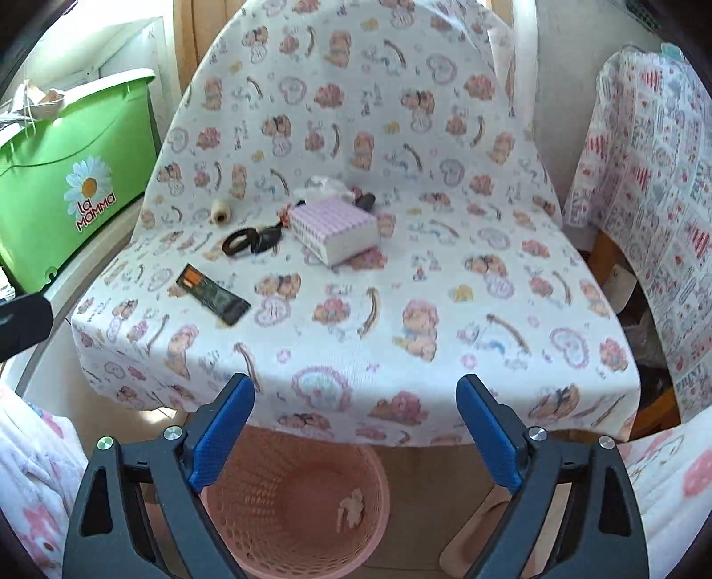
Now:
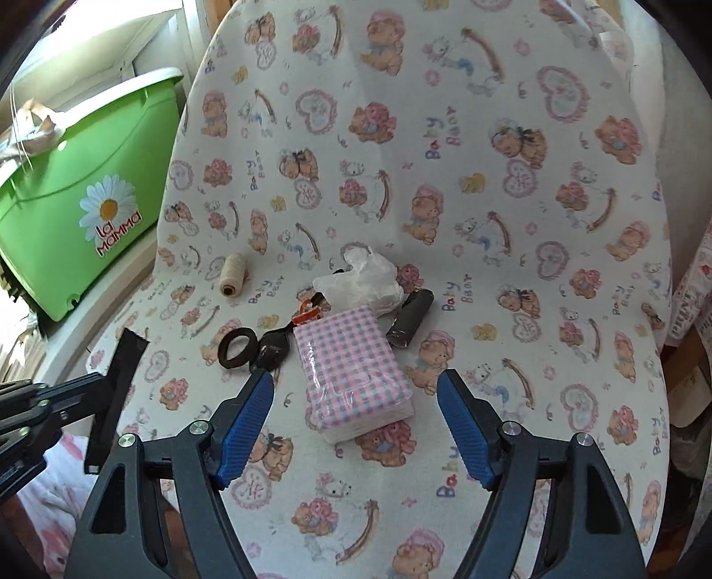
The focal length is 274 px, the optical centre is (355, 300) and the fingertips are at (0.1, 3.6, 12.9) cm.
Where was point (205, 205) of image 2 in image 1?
[194, 165]
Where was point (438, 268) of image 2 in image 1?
[375, 185]
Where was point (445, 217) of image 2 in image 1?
[376, 151]
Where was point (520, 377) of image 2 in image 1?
[445, 226]
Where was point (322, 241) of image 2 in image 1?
[290, 180]
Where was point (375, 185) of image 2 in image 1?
[330, 134]
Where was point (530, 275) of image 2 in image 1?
[439, 184]
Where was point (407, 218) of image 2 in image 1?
[351, 154]
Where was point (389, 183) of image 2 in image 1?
[339, 132]
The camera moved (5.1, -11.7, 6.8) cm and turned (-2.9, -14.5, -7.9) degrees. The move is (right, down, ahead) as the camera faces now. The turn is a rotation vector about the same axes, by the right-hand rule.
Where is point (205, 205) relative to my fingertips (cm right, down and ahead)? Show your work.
In image 1: (194, 165)
Lens distortion: too large to triangulate
Estimated depth ≈ 25.0 cm
Right of the camera ≈ -16.1 cm
Down from the camera ≈ -10.2 cm
Offset = (right, down, depth) - fingertips = (-16.1, -10.2, 25.0) - (0.1, 3.6, 12.9) = (-16.2, -13.8, 12.1) cm
Between the fingers? no
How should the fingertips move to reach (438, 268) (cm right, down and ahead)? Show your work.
In image 1: (375, 185)
Lens distortion: too large to triangulate
Estimated depth ≈ 21.6 cm
Right of the camera ≈ 6.8 cm
Down from the camera ≈ -2.6 cm
Offset = (right, down, depth) - fingertips = (6.8, -2.6, 21.6) - (0.1, 3.6, 12.9) = (6.7, -6.2, 8.7) cm
Between the fingers? no
